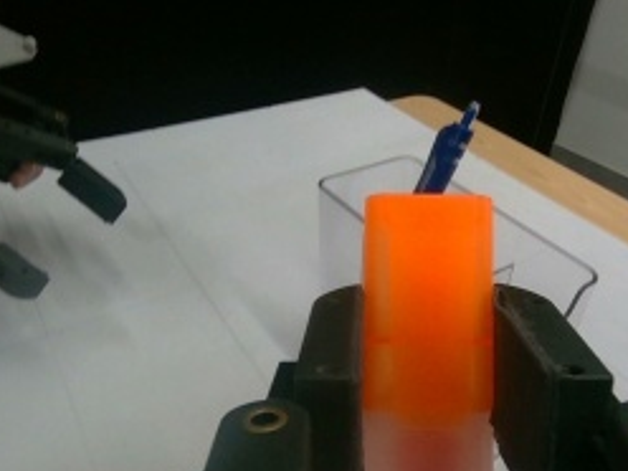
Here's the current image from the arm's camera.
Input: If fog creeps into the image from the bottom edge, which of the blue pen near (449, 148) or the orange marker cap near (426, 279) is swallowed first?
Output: the orange marker cap
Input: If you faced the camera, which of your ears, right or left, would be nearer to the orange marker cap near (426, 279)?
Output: left
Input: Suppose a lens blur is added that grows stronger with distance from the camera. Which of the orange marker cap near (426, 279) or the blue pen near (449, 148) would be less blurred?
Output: the orange marker cap
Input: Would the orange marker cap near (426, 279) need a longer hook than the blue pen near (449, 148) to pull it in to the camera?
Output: no
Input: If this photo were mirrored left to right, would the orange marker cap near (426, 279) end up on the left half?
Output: yes
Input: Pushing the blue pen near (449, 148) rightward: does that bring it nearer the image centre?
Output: no
